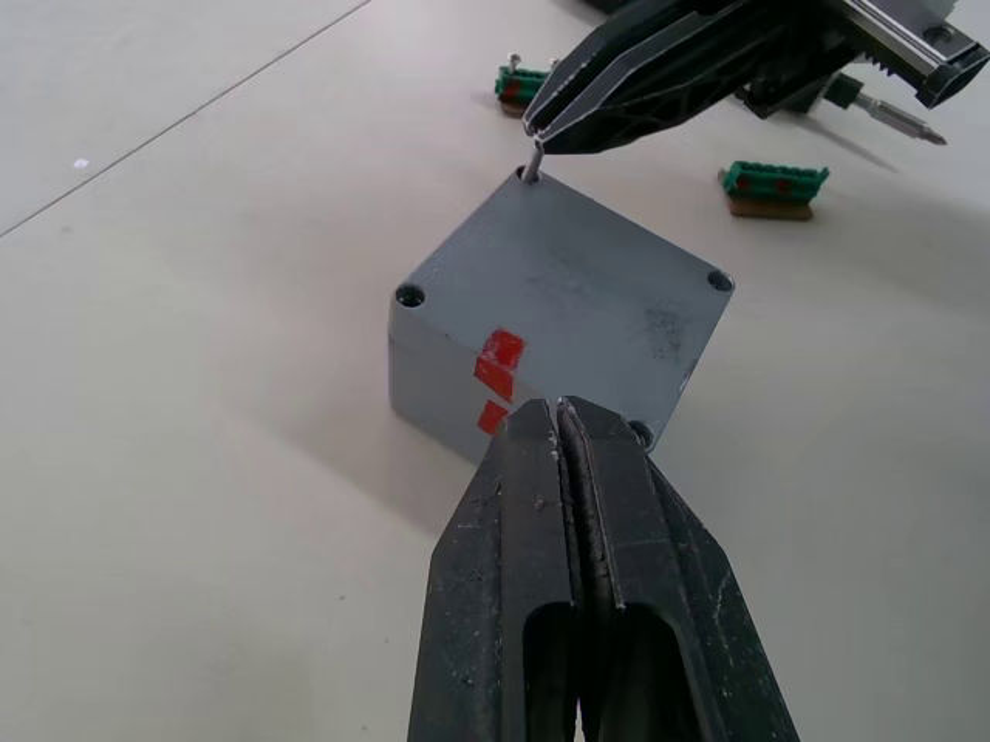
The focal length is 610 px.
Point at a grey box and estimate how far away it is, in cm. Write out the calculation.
Position in the image: (613, 309)
Edge pixels: (418, 267), (673, 407)
Size in the image = sqrt((673 - 418)**2 + (407 - 267)**2) = 291 px
Real size ~ 7.7 cm
Depth = focal length * real size / size in the image = 610 * 7.7 / 291 = 16.1 cm
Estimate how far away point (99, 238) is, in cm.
22.1
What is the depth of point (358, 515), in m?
0.182
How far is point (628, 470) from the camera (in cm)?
7.2
